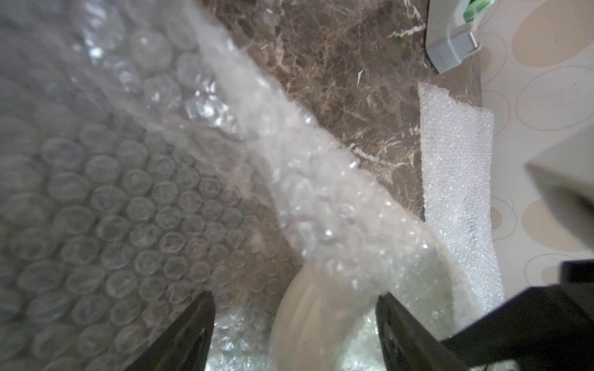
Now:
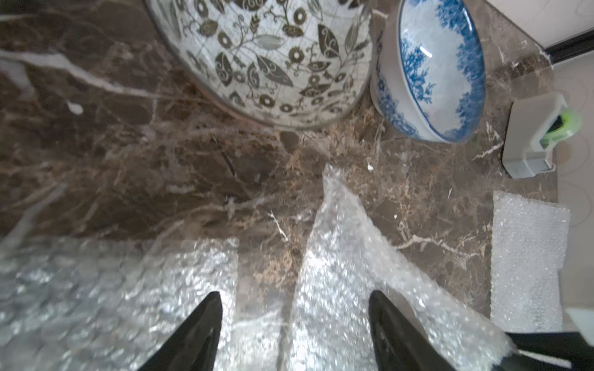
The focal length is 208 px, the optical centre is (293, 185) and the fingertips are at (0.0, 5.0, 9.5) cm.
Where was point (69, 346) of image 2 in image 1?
out of view
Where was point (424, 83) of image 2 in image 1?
out of view
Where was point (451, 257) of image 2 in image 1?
[370, 168]
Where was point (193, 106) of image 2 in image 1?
out of view
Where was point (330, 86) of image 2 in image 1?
out of view
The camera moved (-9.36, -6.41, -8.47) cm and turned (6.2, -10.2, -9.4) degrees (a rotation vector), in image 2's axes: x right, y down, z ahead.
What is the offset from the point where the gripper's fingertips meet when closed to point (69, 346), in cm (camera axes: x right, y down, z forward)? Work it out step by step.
In image 1: out of view, so can't triangulate
Depth by eye ≈ 10.2 cm
Right of the camera ≈ -11.0 cm
Down from the camera ≈ 7.4 cm
From the fingertips = (right, down, depth) − fingertips = (-11.0, 7.4, 10.2) − (0.0, 5.0, 9.5) = (-11.0, 2.4, 0.7) cm
Would closing now pinch that exact spot? no
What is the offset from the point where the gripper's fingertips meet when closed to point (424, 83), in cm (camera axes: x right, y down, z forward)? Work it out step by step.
In image 1: out of view, so can't triangulate
Depth by eye ≈ 20.9 cm
Right of the camera ≈ 13.2 cm
Down from the camera ≈ -9.7 cm
From the fingertips = (right, down, depth) − fingertips = (13.2, -9.7, 20.9) − (0.0, 5.0, 9.5) = (13.2, -14.7, 11.4) cm
Would closing now pinch that exact spot? no
